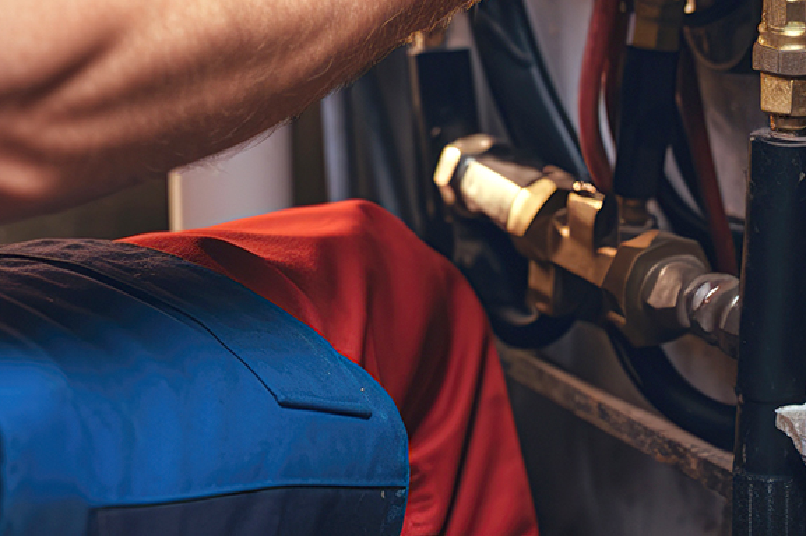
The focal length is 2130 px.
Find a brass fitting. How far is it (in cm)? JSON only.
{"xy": [590, 249], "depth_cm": 96.7}
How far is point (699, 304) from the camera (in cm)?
89.9
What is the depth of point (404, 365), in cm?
84.6
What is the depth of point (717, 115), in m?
0.98
